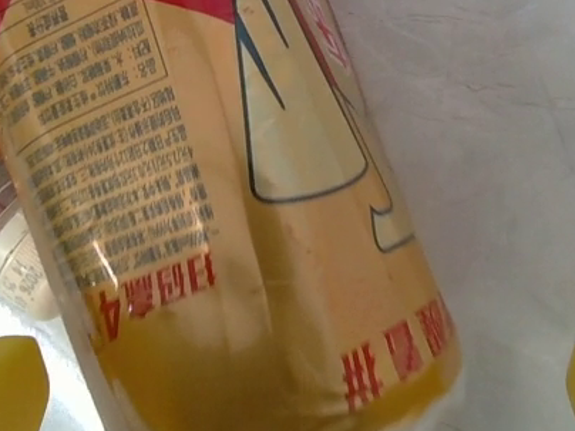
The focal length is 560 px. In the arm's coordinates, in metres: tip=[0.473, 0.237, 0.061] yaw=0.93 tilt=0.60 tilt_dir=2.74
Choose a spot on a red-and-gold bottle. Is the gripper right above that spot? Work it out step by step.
Red-and-gold bottle: at (219, 167)
Where the gripper would land: (305, 363)
Error right in the image ≈ -0.008 m
Error up in the image ≈ 0.031 m
Image right, in the arm's axes = (cos(yaw), sin(yaw)) = (cos(0.93), sin(0.93)) = (0.598, 0.802)
Image up, in the arm's axes = (-sin(yaw), cos(yaw)) = (-0.802, 0.598)
Move = error right × image right + error up × image up = -0.008 × (0.598, 0.802) + 0.031 × (-0.802, 0.598) = (-0.030, 0.012) m
Goal = tip + move = (0.473, 0.237) + (-0.030, 0.012) = (0.443, 0.249) m
Length of the move = √((-0.030)² + 0.012²) = 0.032 m
Lined up (within 0.02 m)? 0.032 ≥ 0.02, so no
